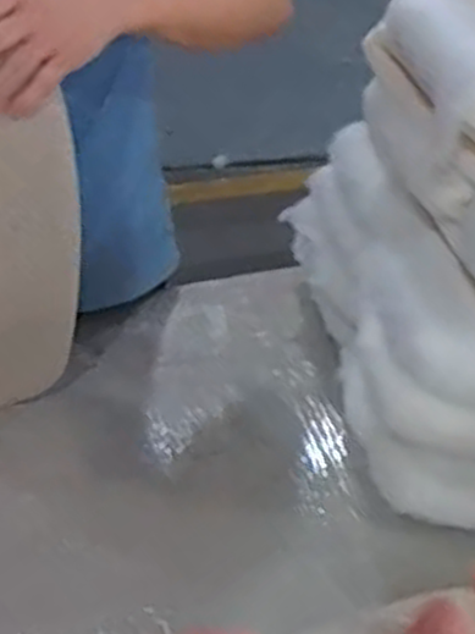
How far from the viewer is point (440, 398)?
0.871 m

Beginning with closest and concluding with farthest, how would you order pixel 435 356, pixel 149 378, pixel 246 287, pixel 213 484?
1. pixel 435 356
2. pixel 213 484
3. pixel 149 378
4. pixel 246 287

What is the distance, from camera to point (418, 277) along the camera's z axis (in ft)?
2.867

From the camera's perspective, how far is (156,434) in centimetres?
103.3

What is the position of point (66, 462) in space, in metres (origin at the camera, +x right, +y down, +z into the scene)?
(-0.180, 0.153, 0.994)

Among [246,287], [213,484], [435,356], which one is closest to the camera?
[435,356]

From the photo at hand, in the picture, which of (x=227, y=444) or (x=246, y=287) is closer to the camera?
(x=227, y=444)

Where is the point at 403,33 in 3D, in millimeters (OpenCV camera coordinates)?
(150, -258, 884)

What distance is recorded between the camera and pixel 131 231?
1138mm

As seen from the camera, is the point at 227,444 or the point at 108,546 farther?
the point at 227,444

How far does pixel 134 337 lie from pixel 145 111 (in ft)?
0.900

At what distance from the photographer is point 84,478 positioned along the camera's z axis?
38.58 inches

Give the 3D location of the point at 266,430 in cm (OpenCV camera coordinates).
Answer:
(3.1, 12.5, 105.3)

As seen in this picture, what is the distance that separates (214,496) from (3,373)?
0.257m

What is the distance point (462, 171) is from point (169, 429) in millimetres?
410

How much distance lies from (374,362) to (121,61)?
40.2 centimetres

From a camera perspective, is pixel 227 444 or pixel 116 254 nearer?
pixel 227 444

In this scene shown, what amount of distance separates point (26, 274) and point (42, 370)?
146 millimetres

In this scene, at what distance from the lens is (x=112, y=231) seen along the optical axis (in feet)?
3.692

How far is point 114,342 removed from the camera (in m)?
1.149

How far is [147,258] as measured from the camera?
3.838 feet

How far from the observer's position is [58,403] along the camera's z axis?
1067 mm

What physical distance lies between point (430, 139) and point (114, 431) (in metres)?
0.449
